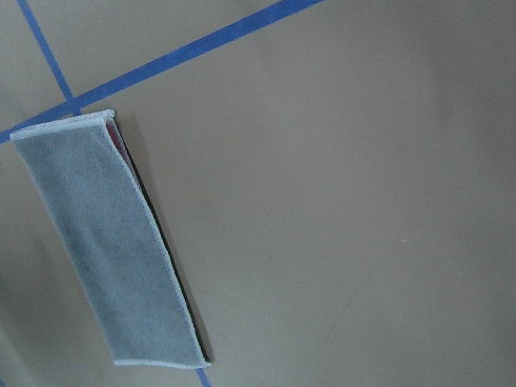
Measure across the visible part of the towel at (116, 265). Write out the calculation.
Real span ≈ 25.2 cm
Opposite edges: (60, 119), (155, 364)
Apparent span = √((155 − 60)² + (364 − 119)²) = 263 px
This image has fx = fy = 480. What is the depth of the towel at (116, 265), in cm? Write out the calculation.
Distance = focal length × real span / apparent span = 480 × 25.2 / 263 = 46.0 cm
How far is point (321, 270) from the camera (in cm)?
35.5
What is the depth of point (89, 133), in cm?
40.5
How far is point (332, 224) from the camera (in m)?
0.336
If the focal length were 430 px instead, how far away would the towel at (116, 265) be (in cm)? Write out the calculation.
Distance = focal length × real span / apparent span = 430 × 25.2 / 263 = 41.2 cm
